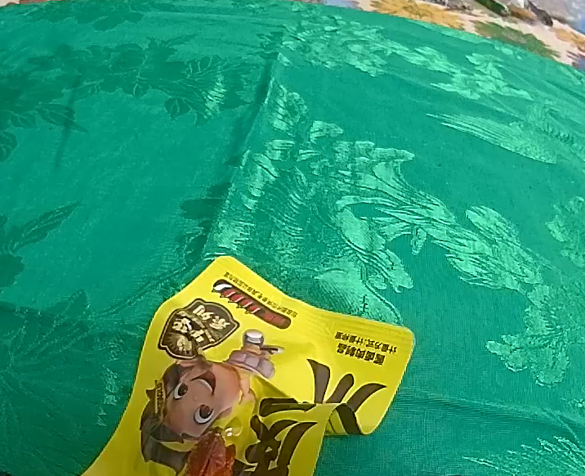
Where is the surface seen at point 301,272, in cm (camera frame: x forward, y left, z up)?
(15.9, -0.3, -1.1)

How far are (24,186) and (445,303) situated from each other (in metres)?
0.163

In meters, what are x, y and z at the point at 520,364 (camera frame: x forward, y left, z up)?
(0.140, -0.070, -0.035)

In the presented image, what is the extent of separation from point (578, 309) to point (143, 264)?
15.1cm

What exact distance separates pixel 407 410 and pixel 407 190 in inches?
3.82

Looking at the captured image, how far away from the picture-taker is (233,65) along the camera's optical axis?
0.902ft

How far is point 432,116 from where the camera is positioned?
250 millimetres

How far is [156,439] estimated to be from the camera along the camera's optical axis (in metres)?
0.108

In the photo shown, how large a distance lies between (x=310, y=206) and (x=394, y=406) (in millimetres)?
82

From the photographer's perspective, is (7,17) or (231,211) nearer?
(231,211)

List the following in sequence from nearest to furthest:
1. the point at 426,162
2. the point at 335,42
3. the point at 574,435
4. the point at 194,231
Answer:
1. the point at 574,435
2. the point at 194,231
3. the point at 426,162
4. the point at 335,42

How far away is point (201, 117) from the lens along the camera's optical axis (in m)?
0.227

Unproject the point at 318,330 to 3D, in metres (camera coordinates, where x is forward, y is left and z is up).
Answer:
(0.141, -0.007, -0.026)

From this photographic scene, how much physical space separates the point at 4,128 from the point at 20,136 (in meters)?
0.016

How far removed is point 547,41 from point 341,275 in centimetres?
77.4

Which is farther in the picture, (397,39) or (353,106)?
(397,39)

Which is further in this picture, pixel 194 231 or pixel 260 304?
pixel 194 231

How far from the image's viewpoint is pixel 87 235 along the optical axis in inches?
6.44

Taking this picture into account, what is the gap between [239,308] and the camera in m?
0.145

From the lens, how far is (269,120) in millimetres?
228

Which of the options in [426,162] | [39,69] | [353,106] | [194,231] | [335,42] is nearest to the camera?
[194,231]

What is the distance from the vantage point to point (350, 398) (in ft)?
0.410

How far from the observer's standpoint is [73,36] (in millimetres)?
317
